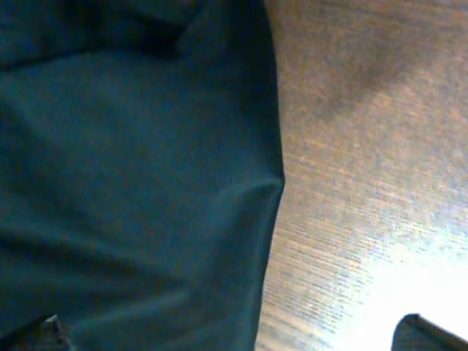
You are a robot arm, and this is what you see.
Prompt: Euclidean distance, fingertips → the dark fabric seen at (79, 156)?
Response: Roughly 0.132 meters

